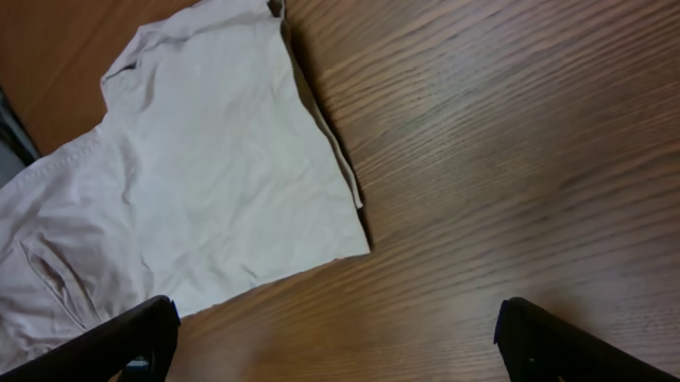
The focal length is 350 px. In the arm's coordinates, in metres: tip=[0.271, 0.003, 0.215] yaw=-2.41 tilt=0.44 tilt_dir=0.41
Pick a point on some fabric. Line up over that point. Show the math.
Fabric: pixel (194, 202)
Where the gripper would land: (446, 161)
Offset right in the image ≈ -0.299 m
Offset up in the image ≈ -0.081 m
Image right, in the arm's axes = (cos(yaw), sin(yaw)) = (cos(-2.41), sin(-2.41)) = (-0.744, -0.668)
Image up, in the arm's axes = (-sin(yaw), cos(yaw)) = (0.668, -0.744)
Move = offset right × image right + offset up × image up = -0.299 × (-0.744, -0.668) + (-0.081) × (0.668, -0.744) = (0.168, 0.260) m
Target = tip + move = (0.271, 0.003) + (0.168, 0.260) = (0.439, 0.263) m
Distance to move = √(0.168² + 0.260²) = 0.310 m
Lined up to begin with (within 0.02 m)? 0.310 ≥ 0.02, so no
